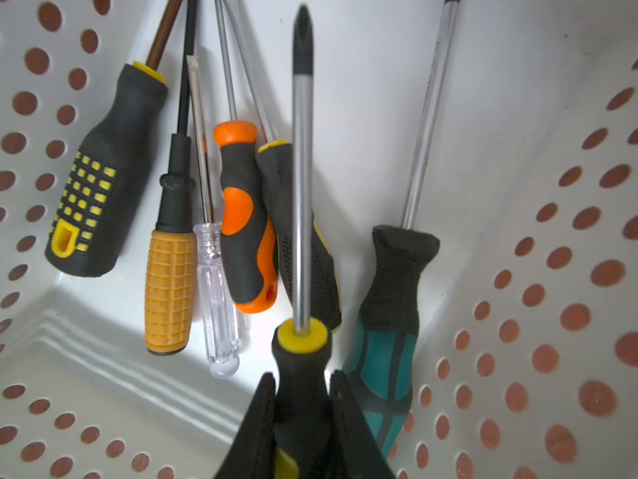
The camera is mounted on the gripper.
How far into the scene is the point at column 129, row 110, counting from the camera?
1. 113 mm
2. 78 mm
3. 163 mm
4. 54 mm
1
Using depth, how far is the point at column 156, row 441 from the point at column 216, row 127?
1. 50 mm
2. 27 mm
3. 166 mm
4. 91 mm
3
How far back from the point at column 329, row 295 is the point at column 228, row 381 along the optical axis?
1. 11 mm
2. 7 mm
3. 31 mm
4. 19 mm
3
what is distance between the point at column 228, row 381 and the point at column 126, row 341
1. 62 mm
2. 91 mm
1
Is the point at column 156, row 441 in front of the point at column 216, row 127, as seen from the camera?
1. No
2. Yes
1
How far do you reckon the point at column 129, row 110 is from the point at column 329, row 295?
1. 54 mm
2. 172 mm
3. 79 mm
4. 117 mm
4
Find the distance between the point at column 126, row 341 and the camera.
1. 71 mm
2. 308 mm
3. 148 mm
3
